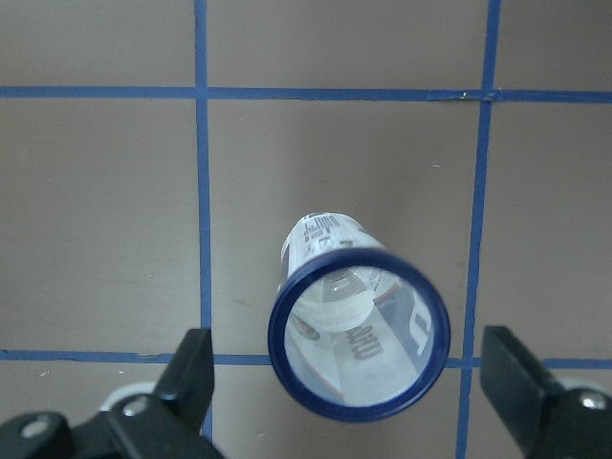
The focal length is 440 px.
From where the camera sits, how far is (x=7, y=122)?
1.270 feet

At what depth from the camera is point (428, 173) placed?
38.8cm

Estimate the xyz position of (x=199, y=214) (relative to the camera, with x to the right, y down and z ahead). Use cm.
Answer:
(-9.7, -1.5, 39.3)

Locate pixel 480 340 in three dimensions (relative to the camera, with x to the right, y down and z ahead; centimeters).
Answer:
(15.4, 9.8, 39.8)

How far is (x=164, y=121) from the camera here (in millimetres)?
386

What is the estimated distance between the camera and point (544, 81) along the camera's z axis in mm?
380

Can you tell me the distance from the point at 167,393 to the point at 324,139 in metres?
0.308

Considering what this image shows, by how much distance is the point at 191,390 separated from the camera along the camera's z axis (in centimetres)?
11.5

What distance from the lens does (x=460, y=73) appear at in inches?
14.96

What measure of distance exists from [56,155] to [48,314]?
144 millimetres

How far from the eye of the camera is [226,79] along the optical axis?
382 mm

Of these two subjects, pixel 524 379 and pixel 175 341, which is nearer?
pixel 524 379

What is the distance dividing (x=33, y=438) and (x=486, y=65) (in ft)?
1.317

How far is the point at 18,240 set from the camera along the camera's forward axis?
39.8 cm

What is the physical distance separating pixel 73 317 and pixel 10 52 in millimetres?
240

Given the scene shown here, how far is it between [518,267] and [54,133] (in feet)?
1.398

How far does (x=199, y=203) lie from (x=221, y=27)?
15.2cm

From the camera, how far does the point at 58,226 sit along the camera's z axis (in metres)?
0.396

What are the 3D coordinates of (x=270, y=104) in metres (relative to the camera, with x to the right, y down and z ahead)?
(-0.033, -0.110, 0.384)

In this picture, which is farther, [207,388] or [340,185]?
[340,185]
